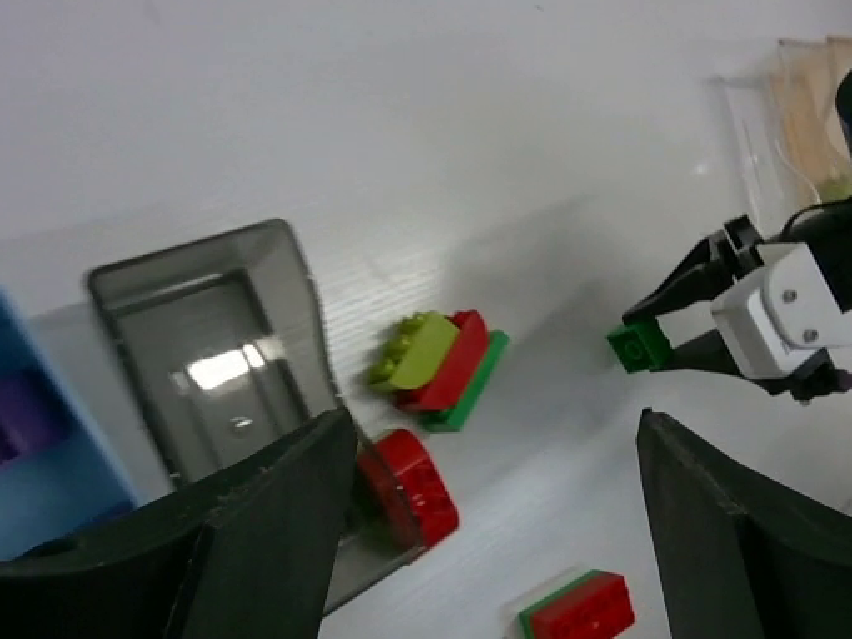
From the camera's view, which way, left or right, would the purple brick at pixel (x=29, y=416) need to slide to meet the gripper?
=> right
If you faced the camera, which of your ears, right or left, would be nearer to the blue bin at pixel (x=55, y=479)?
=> right
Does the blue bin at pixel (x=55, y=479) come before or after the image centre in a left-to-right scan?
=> before
